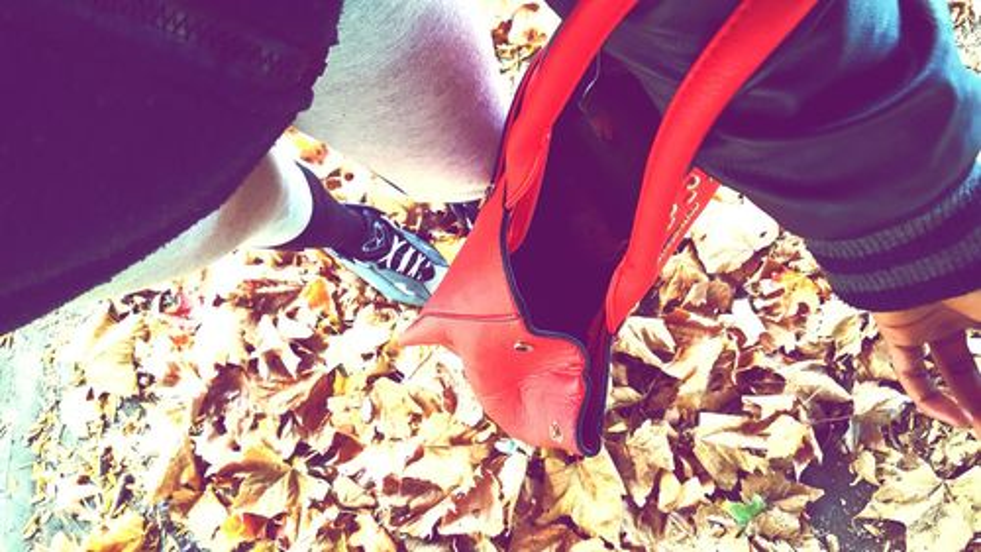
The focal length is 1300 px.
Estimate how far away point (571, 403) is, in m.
1.59
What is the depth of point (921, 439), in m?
1.74
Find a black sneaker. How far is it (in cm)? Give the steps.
Pixel: (395, 260)
Edges: (348, 205), (434, 289)
Apparent size = sqrt((434 - 348)^2 + (289 - 205)^2) = 120 px
True size ≈ 18.2 cm
Depth = focal length * true size / apparent size = 1300 * 18.2 / 120 = 197.2 cm
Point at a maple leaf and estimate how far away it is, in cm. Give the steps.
Pixel: (585, 494)
Edges: (546, 458), (620, 525)
Apparent size = sqrt((620 - 546)^2 + (525 - 458)^2) = 100 px
True size ≈ 13.7 cm
Depth = focal length * true size / apparent size = 1300 * 13.7 / 100 = 178.1 cm
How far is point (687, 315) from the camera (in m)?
1.85
